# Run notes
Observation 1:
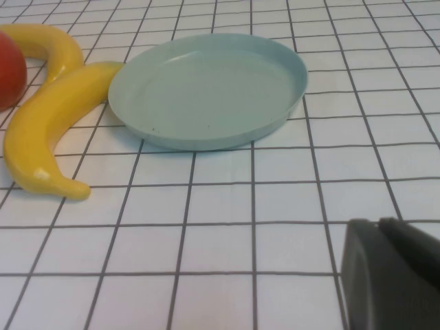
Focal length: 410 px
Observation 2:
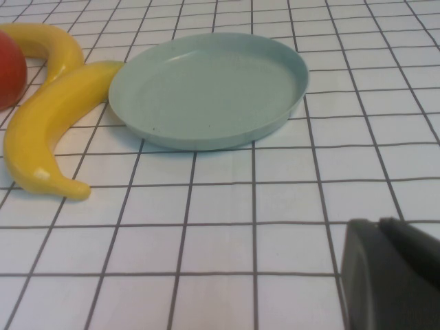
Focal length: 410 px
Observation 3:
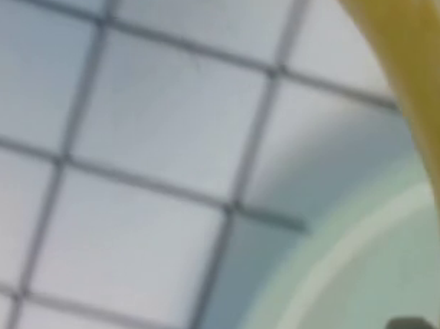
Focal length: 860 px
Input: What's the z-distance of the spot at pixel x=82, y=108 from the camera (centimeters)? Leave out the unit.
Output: 23.3
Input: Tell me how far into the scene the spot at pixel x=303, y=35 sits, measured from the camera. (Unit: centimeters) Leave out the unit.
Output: 23.3
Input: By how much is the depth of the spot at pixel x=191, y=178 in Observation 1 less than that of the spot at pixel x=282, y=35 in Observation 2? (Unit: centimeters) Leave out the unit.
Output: 16.7
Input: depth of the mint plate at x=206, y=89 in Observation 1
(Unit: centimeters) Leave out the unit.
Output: 41.0
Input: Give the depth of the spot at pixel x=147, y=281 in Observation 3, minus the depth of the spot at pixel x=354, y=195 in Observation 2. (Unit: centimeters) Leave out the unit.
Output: -6.4
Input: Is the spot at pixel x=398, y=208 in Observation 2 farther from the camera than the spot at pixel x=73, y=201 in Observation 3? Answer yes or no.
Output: yes
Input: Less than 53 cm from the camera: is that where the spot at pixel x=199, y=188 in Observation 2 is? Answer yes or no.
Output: yes
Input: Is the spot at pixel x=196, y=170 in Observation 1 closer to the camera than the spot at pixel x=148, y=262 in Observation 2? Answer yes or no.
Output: no
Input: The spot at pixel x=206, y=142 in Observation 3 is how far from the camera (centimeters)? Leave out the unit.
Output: 23.3
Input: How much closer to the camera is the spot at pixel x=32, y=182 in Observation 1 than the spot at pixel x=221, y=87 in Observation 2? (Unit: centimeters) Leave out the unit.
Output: 10.3
